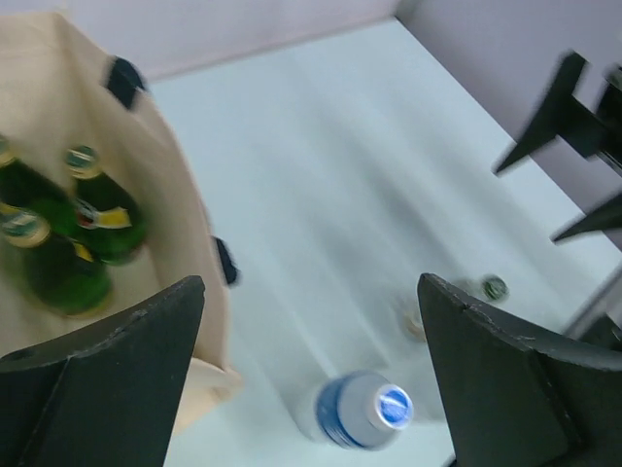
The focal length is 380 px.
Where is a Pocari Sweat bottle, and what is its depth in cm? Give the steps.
Position in the image: (357, 411)
Edge pixels: (351, 447), (357, 371)
Span in pixels = √((357 - 351)² + (447 - 371)²) = 76 px
Physical span ≈ 6.1 cm
Depth = focal length × physical span / span in pixels = 380 × 6.1 / 76 = 30.5 cm
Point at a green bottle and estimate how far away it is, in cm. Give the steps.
Position in the image: (111, 219)
Edge pixels: (78, 222), (121, 188)
Span in pixels = √((121 - 78)² + (222 - 188)²) = 55 px
Physical span ≈ 5.6 cm
Depth = focal length × physical span / span in pixels = 380 × 5.6 / 55 = 38.7 cm
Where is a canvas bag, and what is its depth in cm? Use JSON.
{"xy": [59, 80], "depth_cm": 33.9}
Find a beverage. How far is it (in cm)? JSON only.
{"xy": [24, 189], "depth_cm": 35.4}
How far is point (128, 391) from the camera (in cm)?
9.1
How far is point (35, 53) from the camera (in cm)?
31.2
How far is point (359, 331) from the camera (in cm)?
51.7
